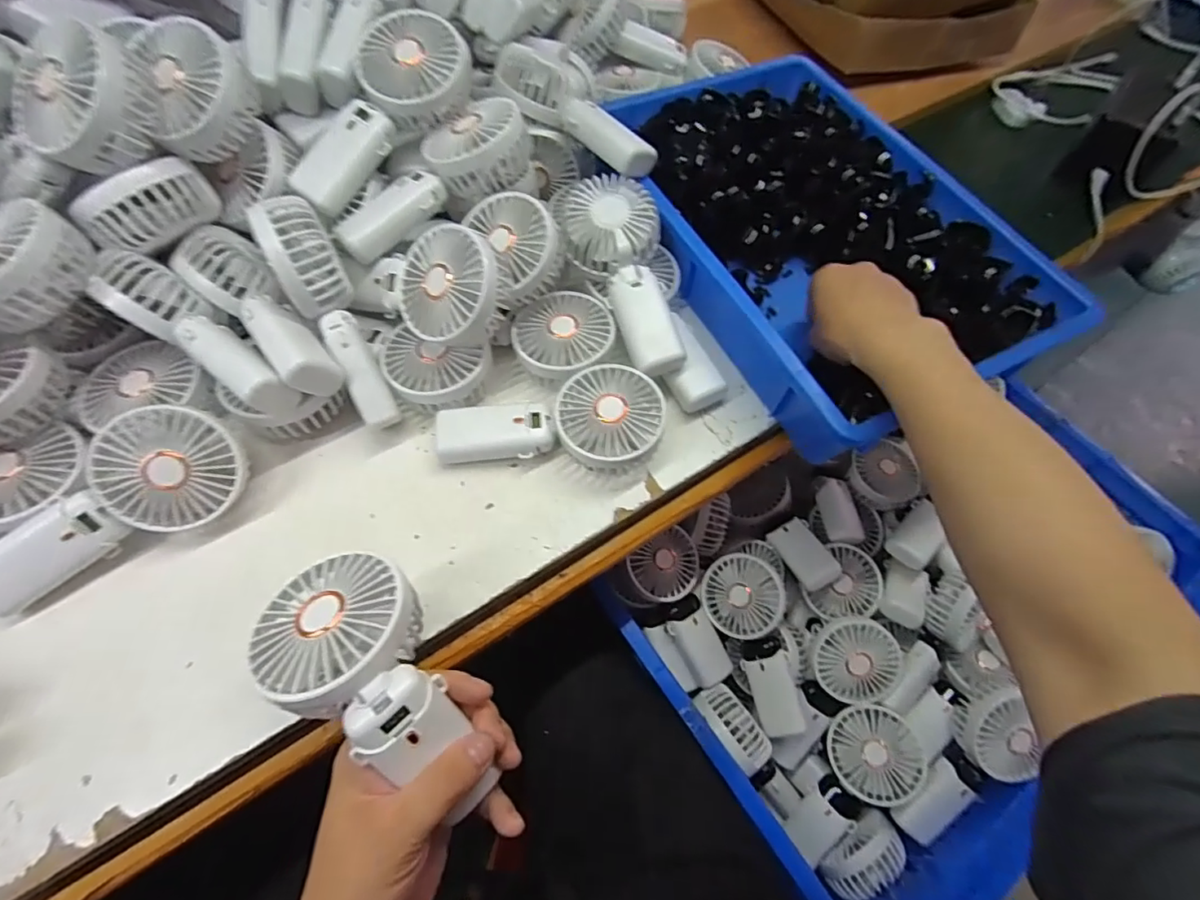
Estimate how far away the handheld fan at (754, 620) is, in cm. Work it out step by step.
Opposite edges: (719, 557), (805, 731)
Actual span ≈ 20.7 cm
Span in pixels = √((805 − 719)² + (731 − 557)²) = 194 px
Focal length ≈ 540 px
Distance = focal length × actual span / span in pixels = 540 × 20.7 / 194 = 57.6 cm
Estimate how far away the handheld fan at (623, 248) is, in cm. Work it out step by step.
Opposite edges: (590, 177), (678, 368)
Actual span ≈ 17.9 cm
Span in pixels = √((678 − 590)² + (368 − 177)²) = 210 px
Distance = focal length × actual span / span in pixels = 540 × 17.9 / 210 = 46.0 cm
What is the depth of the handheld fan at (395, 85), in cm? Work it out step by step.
Opposite edges: (290, 185), (461, 34)
Actual span ≈ 18.8 cm
Span in pixels = √((461 − 290)² + (185 − 34)²) = 228 px
Distance = focal length × actual span / span in pixels = 540 × 18.8 / 228 = 44.5 cm
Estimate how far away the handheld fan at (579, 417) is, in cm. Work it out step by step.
Opposite edges: (435, 415), (665, 415)
Actual span ≈ 18.5 cm
Span in pixels = 665 − 435 = 230 px
Distance = focal length × actual span / span in pixels = 540 × 18.5 / 230 = 43.4 cm
